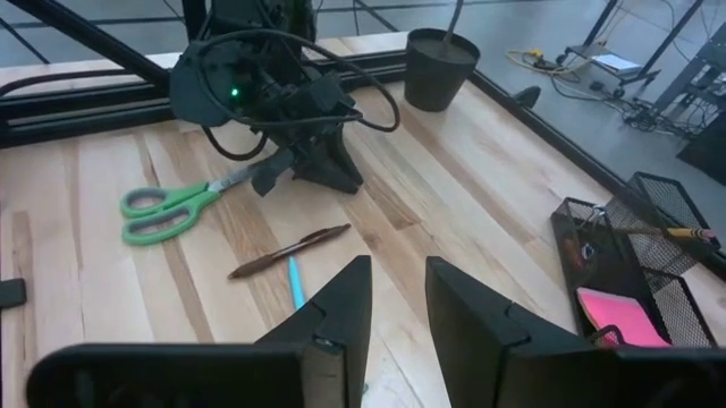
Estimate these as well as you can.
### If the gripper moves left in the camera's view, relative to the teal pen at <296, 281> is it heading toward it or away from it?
toward it

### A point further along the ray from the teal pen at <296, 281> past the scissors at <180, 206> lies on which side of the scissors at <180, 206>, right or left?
left

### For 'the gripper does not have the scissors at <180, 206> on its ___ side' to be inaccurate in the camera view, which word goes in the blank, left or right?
left

